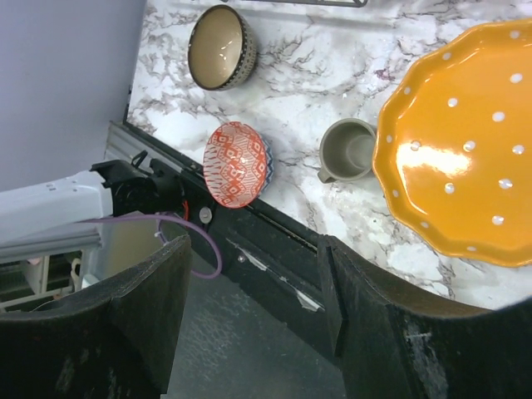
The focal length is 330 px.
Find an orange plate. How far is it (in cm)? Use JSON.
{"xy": [453, 154], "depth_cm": 28.6}
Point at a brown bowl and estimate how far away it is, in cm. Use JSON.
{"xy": [222, 45], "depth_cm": 48.7}
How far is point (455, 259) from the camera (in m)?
0.336
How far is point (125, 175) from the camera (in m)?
0.486
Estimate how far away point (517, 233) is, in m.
0.258
